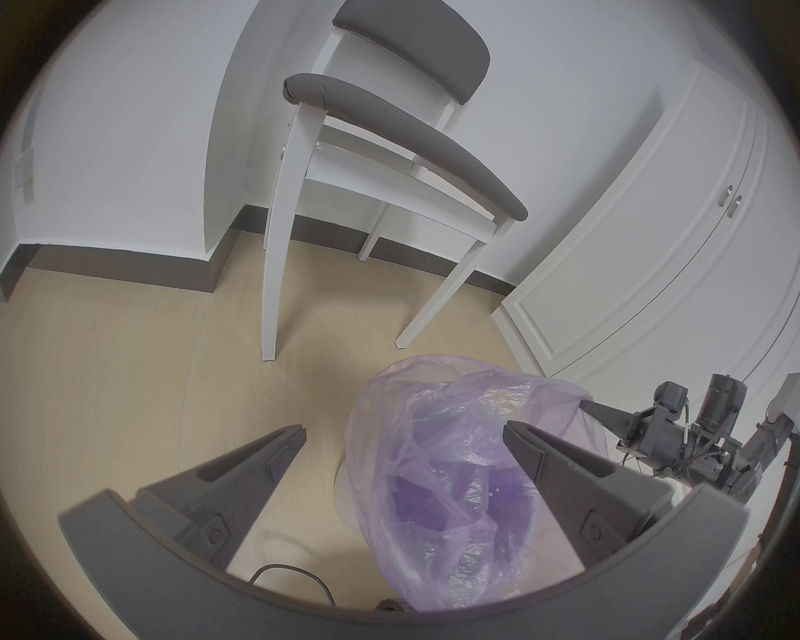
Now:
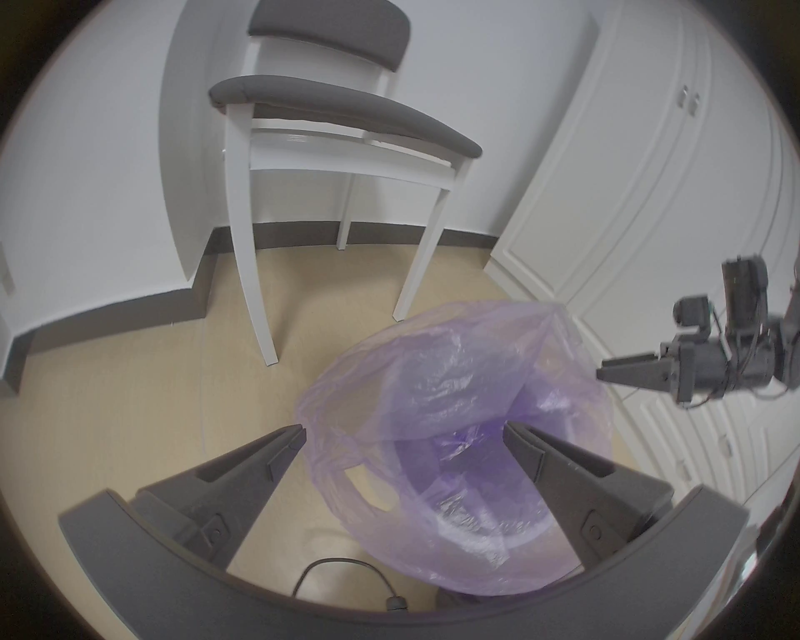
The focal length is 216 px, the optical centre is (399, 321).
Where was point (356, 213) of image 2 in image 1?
[386, 229]
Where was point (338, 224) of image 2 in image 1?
[365, 235]
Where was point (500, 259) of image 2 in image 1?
[509, 309]
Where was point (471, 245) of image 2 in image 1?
[485, 287]
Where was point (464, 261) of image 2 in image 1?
[474, 302]
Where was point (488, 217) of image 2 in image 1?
[508, 264]
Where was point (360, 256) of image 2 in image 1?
[378, 273]
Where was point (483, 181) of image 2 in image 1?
[513, 231]
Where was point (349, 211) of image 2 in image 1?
[380, 226]
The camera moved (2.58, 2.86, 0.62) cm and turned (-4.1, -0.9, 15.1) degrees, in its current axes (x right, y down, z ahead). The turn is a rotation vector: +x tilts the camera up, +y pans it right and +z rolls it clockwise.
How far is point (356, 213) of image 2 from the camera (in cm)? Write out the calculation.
Match in image 1: (386, 229)
Lens distortion: too large to triangulate
Estimated depth ≈ 70.8 cm
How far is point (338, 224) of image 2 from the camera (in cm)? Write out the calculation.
Match in image 1: (365, 235)
Lens distortion: small
Corrected for the turn = (365, 235) rotated by (4.1, 0.9, -15.1) degrees = (344, 229)
Disparity in x = 344 - 338 = 6 px, too small to triangulate
Estimated depth ≈ 70.3 cm
